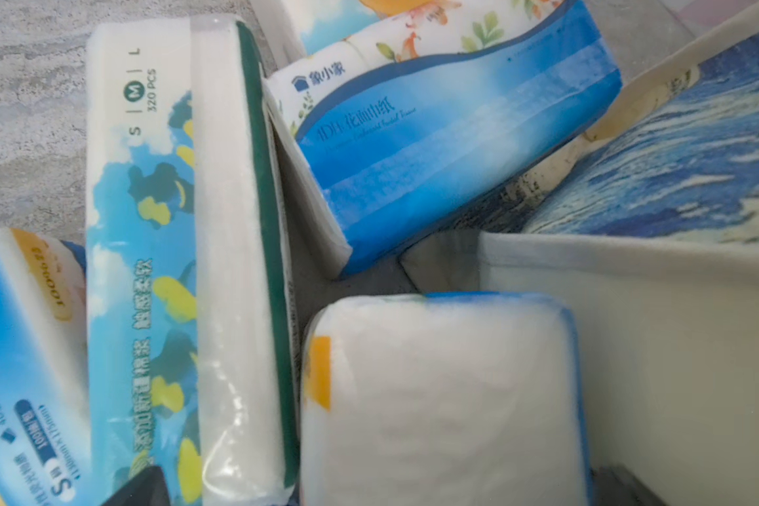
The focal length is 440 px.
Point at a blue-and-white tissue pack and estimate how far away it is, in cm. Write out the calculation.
Location: (443, 97)
Endpoints: (396, 15), (482, 193)
Span in pixels = √((482 − 396)² + (193 − 15)²) = 198 px
Actual span ≈ 7.0 cm
Depth = focal length × actual span / span in pixels = 440 × 7.0 / 198 = 15.6 cm
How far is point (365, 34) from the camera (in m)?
0.162
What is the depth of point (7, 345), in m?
0.139
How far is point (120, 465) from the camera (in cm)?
12.3
